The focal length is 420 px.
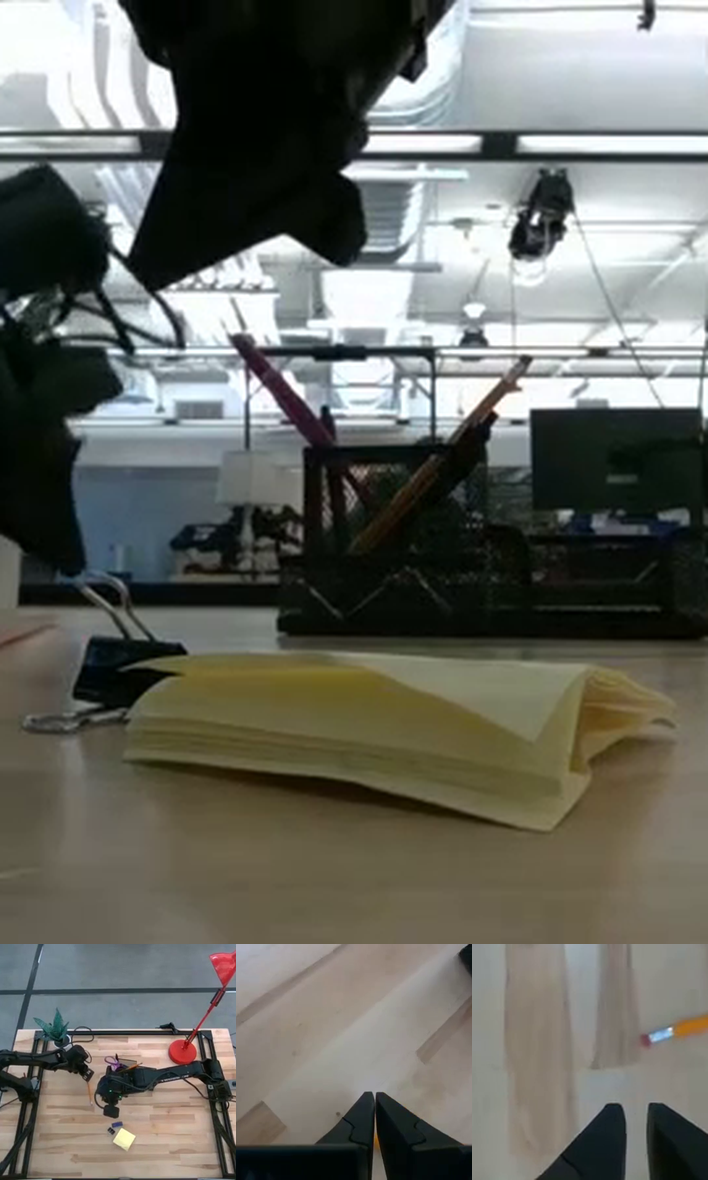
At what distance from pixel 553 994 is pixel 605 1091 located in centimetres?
7.3

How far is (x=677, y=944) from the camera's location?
275mm

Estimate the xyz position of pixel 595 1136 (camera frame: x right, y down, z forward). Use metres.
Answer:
(0.001, 0.015, 0.085)

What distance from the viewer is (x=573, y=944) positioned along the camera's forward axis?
28.6cm

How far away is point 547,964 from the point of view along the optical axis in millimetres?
285

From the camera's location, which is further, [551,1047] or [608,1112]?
[551,1047]

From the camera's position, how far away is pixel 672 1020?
26.4cm

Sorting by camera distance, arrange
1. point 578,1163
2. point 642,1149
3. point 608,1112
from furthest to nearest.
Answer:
1. point 642,1149
2. point 608,1112
3. point 578,1163

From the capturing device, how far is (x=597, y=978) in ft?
0.909

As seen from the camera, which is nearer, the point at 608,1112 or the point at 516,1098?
the point at 608,1112

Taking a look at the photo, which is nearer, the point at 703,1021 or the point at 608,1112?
the point at 608,1112

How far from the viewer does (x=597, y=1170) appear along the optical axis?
0.070 metres

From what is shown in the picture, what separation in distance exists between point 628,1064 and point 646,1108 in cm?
2.9

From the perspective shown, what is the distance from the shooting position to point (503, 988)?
28.4 centimetres

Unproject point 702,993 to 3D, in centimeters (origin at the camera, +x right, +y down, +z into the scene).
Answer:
(7.1, -4.4, 26.5)

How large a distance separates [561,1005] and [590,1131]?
196mm

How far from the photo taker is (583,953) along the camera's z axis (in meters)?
0.283

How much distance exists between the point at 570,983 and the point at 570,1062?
0.176 ft

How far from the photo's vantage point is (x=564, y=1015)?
0.900 ft

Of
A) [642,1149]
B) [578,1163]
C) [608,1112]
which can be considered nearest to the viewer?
[578,1163]

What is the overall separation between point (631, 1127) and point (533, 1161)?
6.3 centimetres

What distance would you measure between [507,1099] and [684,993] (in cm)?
13.0

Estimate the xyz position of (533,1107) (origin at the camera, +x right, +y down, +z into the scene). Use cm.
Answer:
(-3.5, 2.8, 26.3)
